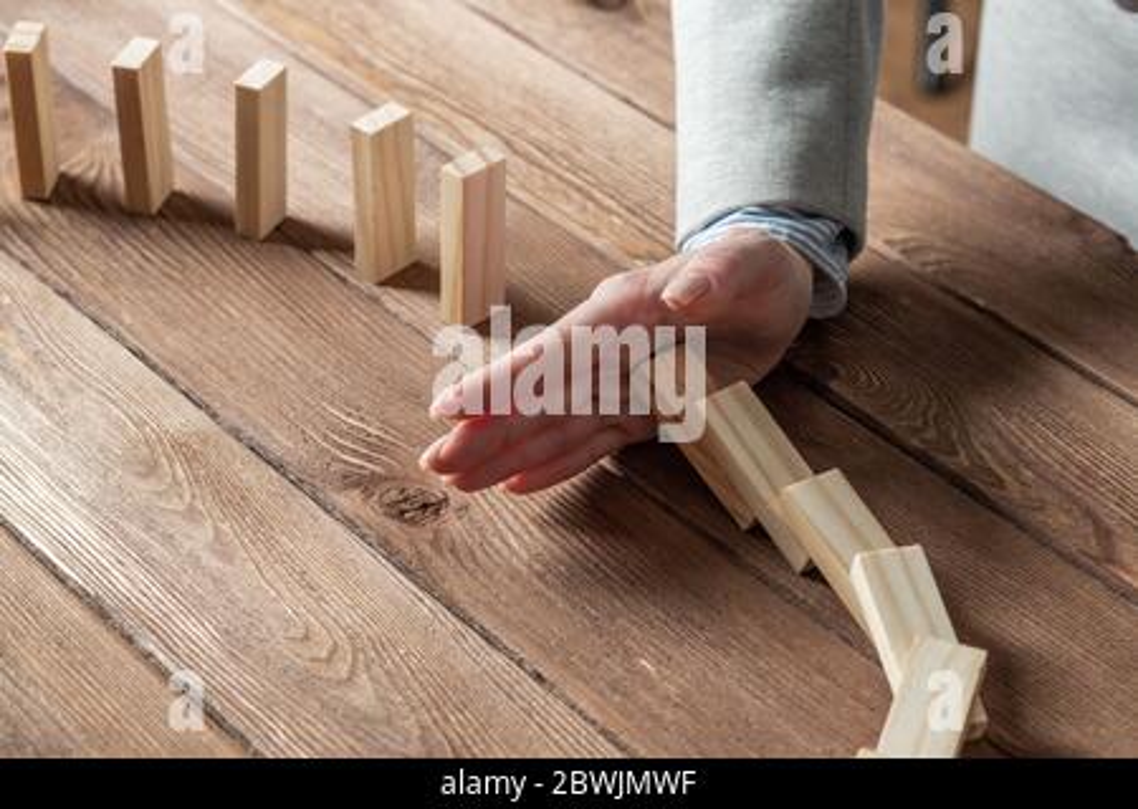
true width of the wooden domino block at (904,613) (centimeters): 2.9
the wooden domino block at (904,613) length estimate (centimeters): 7.5
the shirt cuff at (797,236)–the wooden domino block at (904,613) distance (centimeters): 18.3
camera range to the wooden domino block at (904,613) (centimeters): 108.3
